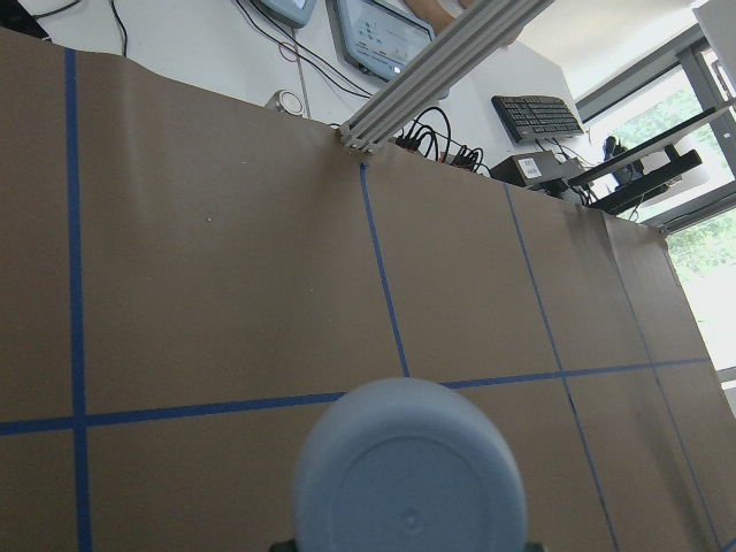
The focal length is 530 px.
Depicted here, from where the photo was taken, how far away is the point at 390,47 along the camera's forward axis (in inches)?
45.91

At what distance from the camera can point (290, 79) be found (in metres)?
0.94

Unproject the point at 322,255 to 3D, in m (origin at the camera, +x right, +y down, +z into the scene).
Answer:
(-0.060, -0.030, 0.704)

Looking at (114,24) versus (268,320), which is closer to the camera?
(268,320)

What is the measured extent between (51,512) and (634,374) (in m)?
1.11

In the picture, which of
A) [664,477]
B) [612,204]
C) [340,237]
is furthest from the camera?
[612,204]

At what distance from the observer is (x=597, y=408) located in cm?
100.8

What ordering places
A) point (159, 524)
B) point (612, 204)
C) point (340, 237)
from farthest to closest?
point (612, 204)
point (340, 237)
point (159, 524)

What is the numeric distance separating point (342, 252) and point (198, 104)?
0.26 meters

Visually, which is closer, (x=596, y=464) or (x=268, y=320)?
(x=268, y=320)

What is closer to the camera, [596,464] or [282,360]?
[282,360]

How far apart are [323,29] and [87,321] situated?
798mm

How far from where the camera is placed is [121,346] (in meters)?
0.50

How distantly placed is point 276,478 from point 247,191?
33.8 cm

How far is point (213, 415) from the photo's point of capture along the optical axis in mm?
534

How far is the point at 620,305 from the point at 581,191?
0.34 meters

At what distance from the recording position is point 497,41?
64.5 cm

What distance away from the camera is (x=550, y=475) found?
2.775ft

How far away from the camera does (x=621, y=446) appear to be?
3.322 feet

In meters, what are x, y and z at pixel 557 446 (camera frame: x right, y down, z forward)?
(0.314, 0.279, 0.885)

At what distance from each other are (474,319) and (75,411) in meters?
0.59

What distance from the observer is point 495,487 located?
206 mm

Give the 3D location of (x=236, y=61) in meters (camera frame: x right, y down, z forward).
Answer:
(-0.216, -0.356, 0.876)
